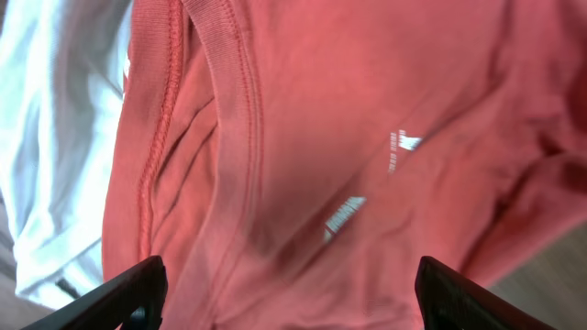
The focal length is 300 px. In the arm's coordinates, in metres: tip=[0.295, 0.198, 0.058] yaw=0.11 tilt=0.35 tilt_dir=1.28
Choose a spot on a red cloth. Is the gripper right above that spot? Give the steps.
Red cloth: at (286, 203)
Spot straight below the gripper: (275, 216)
Offset right in the image ≈ 0.005 m
Offset up in the image ≈ 0.008 m
Image right, in the arm's axes = (cos(yaw), sin(yaw)) = (cos(0.11), sin(0.11)) = (0.994, 0.110)
Image up, in the arm's axes = (-sin(yaw), cos(yaw)) = (-0.110, 0.994)
Move = offset right × image right + offset up × image up = 0.005 × (0.994, 0.110) + 0.008 × (-0.110, 0.994) = (0.004, 0.009) m
Goal = tip + move = (0.295, 0.198) + (0.004, 0.009) = (0.299, 0.207) m
Distance to move = √(0.004² + 0.009²) = 0.010 m
Lined up (within 0.02 m)? 0.010 < 0.02, so yes
